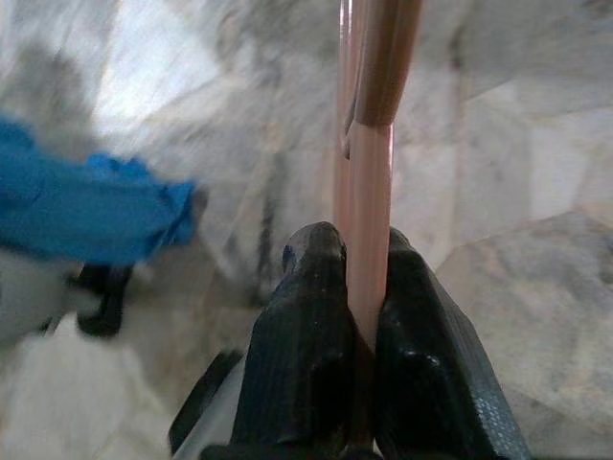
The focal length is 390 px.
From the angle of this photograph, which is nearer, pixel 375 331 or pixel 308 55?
pixel 375 331

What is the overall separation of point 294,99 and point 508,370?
585mm

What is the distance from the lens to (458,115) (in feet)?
2.237

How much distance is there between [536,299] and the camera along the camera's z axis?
66.1 centimetres

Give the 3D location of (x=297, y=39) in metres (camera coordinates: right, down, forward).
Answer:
(-0.016, -0.323, 0.672)

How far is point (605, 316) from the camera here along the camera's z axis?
666 mm

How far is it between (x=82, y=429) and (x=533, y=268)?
81.6 centimetres

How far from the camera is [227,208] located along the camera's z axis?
2.130 feet

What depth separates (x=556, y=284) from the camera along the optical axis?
0.665 metres

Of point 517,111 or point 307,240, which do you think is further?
point 517,111

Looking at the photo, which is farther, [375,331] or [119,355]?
[119,355]

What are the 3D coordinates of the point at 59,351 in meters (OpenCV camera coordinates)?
(-0.416, 0.211, 0.650)

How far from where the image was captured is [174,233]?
2.043 ft

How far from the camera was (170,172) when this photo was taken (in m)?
0.648

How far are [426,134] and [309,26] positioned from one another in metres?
0.278

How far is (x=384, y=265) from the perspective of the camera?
2.51 inches

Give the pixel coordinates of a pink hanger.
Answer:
(368, 144)

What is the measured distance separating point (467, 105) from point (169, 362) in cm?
68.2
